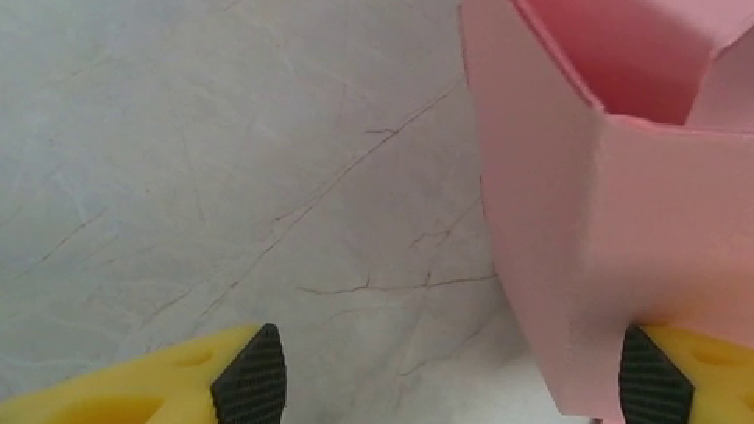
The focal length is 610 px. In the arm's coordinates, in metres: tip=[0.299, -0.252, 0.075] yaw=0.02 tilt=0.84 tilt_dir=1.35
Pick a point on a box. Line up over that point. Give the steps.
Box: at (704, 220)
Where the gripper would land: (388, 356)
Error right in the image ~ 0.023 m
Error up in the image ~ 0.016 m
Image right, in the arm's axes = (cos(yaw), sin(yaw)) = (cos(0.02), sin(0.02)) = (1.000, 0.020)
Image up, in the arm's axes = (-sin(yaw), cos(yaw)) = (-0.020, 1.000)
Move = error right * image right + error up * image up = 0.023 * (1.000, 0.020) + 0.016 * (-0.020, 1.000) = (0.023, 0.016) m
New position = tip + move = (0.299, -0.252) + (0.023, 0.016) = (0.322, -0.236) m
Length of the move = sqrt(0.023**2 + 0.016**2) = 0.028 m
Lined up already (within 0.02 m)? 0.028 >= 0.02, so no
